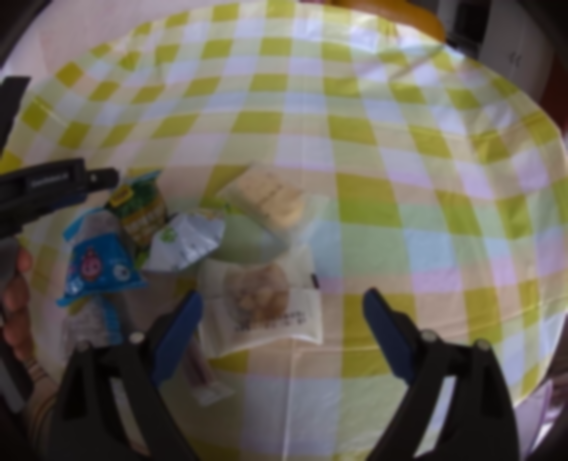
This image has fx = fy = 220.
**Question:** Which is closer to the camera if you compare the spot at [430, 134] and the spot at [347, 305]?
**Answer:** The spot at [347, 305].

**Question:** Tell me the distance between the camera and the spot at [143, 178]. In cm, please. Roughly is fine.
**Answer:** 13 centimetres.

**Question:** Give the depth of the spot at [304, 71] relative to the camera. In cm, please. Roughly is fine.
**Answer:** 29 centimetres.

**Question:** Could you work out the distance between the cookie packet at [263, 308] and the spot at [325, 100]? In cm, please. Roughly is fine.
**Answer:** 28 centimetres.

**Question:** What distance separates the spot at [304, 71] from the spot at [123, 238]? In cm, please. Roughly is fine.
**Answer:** 35 centimetres.

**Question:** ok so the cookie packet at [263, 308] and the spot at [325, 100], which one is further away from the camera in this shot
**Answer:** The spot at [325, 100].

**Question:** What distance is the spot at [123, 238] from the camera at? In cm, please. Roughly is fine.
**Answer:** 13 centimetres.

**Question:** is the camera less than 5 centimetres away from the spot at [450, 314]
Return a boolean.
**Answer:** False

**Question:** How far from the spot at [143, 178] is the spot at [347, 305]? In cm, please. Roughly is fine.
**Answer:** 16 centimetres.

